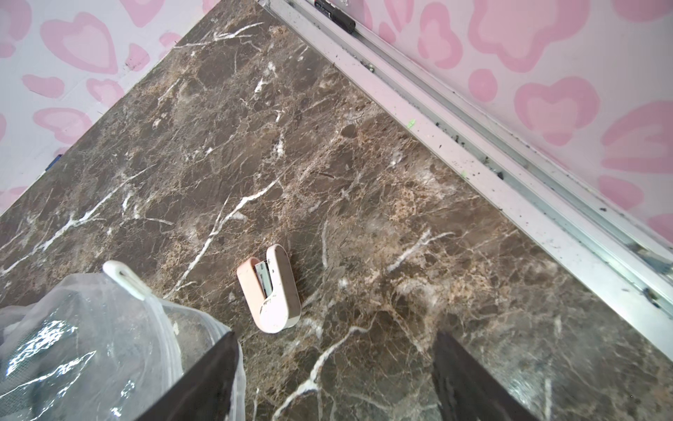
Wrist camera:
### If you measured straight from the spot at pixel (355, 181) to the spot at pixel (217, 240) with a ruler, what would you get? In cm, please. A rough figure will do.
About 16 centimeters, straight-line.

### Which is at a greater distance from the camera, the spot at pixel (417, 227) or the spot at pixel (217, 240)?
That would be the spot at pixel (217, 240).

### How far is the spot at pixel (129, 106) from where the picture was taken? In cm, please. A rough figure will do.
Somewhere near 35 centimeters.

